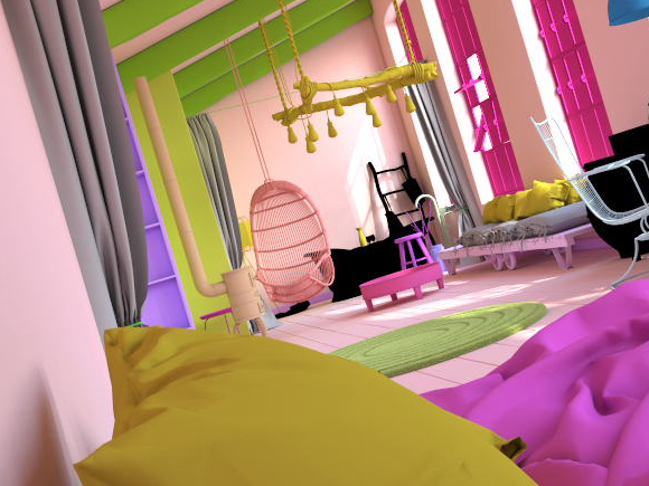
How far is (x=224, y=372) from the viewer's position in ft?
3.54

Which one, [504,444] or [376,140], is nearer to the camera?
[504,444]

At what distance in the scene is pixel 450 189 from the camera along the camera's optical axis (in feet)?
42.1

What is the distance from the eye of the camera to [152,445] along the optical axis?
0.84 metres

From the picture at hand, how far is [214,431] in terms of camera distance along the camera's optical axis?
0.88m

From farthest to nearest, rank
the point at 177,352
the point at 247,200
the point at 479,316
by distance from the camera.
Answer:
1. the point at 247,200
2. the point at 479,316
3. the point at 177,352

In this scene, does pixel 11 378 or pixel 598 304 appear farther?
pixel 598 304

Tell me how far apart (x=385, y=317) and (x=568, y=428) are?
737 centimetres

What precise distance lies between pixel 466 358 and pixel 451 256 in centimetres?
613

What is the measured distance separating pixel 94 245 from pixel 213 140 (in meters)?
8.38

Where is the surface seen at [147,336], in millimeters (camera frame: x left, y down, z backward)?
(280, 148, -1587)

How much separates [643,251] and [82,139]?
5272 millimetres

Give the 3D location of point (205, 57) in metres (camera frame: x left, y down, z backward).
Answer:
(1.43, -2.24, -12.00)

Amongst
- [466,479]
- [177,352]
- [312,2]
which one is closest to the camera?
[466,479]

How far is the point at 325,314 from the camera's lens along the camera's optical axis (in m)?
11.7

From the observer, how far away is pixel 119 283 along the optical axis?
4043 millimetres

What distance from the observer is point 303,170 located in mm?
14388

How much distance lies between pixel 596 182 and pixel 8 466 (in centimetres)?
723

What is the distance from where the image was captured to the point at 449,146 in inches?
501

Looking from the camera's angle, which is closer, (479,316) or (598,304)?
(598,304)

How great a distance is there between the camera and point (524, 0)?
32.6 feet

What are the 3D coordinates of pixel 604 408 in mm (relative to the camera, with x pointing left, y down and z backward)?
(-599, 354, -2099)

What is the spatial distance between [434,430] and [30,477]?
1.87 ft
